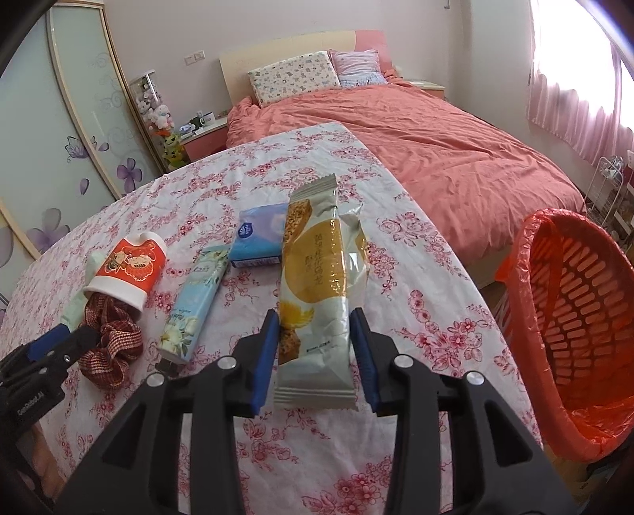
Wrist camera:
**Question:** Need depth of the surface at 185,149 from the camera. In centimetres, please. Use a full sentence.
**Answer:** Measured from the camera, the surface at 185,149 is 161.5 centimetres away.

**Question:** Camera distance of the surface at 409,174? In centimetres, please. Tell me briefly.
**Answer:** The surface at 409,174 sits 67.0 centimetres from the camera.

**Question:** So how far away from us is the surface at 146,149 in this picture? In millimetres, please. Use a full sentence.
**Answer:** In this image, the depth of the surface at 146,149 is roughly 1684 millimetres.

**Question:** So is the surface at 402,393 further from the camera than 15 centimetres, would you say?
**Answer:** No.

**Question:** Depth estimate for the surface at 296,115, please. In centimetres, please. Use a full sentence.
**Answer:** The surface at 296,115 lies at roughly 126.8 centimetres from the camera.

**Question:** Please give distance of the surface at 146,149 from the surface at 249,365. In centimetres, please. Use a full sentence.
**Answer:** The direct distance between the surface at 146,149 and the surface at 249,365 works out to 246.4 centimetres.

